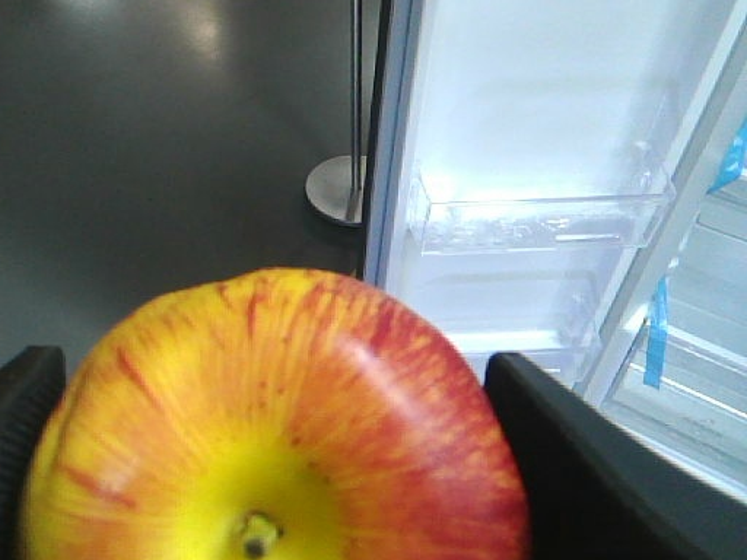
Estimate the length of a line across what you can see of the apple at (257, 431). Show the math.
Real size ≈ 6.1 cm
Endpoints: (44, 431), (501, 431)
Size in the image = 501 − 44 = 457 px
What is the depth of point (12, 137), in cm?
217.7
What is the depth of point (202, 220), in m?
1.897
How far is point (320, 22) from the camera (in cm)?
267.4
